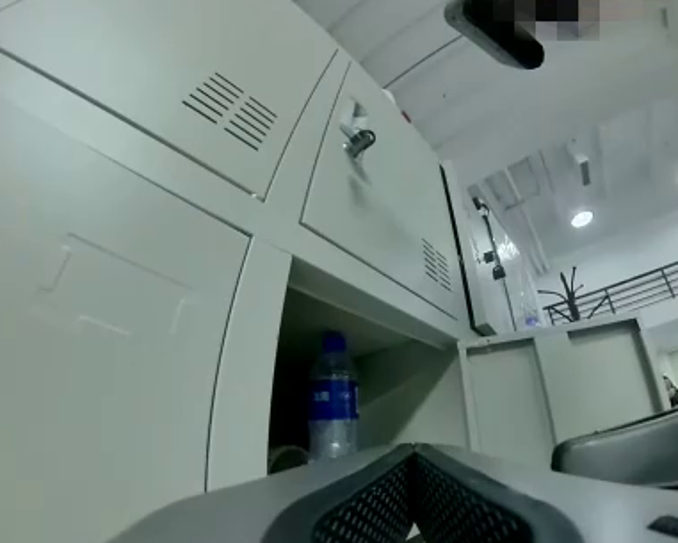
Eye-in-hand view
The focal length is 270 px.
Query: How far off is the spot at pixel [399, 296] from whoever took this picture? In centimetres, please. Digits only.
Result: 25.8
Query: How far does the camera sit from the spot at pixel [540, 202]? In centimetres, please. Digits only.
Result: 389.6
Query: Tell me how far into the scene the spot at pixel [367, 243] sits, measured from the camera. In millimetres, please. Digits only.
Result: 256
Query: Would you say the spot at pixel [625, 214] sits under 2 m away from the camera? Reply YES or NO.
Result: NO
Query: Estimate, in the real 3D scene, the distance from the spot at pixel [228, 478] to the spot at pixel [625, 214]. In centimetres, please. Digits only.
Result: 641.9
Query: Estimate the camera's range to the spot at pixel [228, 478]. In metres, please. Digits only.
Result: 0.105
